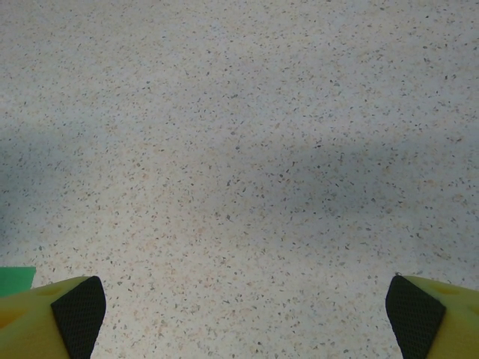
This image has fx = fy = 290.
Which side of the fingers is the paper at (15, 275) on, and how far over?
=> 21.8 cm left
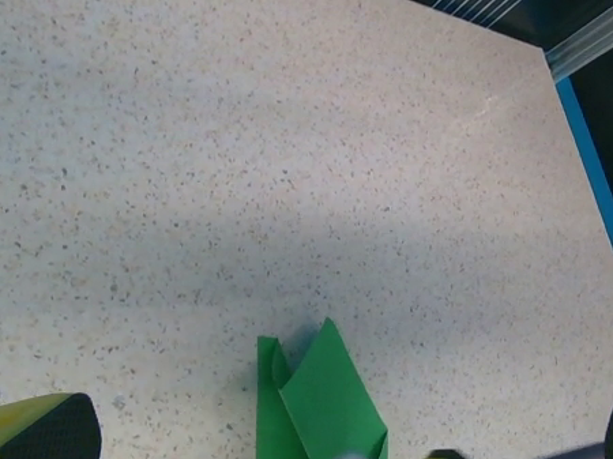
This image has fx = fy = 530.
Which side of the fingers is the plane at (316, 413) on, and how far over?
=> 2.3 cm left
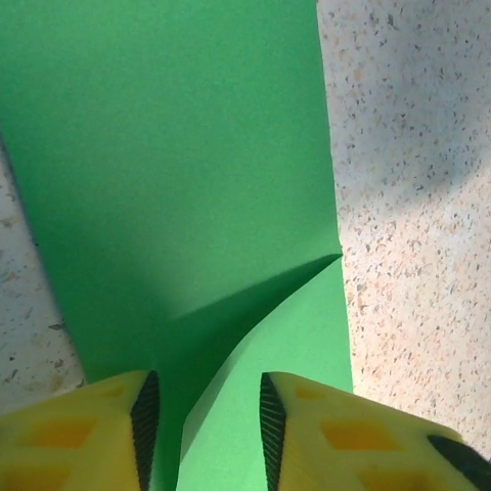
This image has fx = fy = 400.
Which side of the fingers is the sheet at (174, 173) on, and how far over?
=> 0.9 cm left
